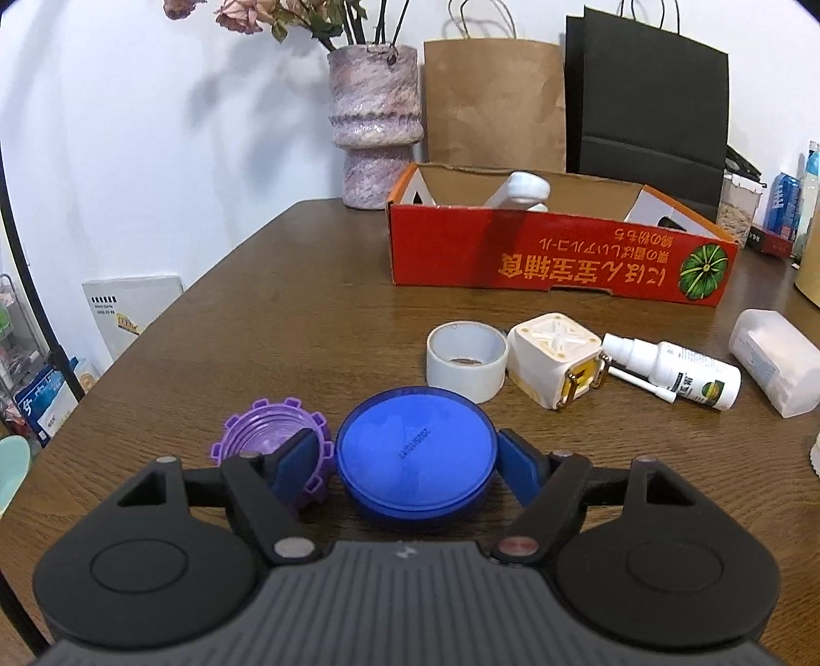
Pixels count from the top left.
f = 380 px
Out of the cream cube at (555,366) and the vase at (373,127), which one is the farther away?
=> vase
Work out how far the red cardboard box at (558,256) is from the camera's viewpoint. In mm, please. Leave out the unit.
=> 281
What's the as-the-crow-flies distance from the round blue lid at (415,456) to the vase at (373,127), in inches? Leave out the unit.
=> 17.3
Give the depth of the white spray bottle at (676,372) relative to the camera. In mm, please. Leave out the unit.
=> 183
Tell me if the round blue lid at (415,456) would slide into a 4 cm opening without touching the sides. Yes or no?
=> no
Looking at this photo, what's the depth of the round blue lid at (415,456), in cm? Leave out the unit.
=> 13.6
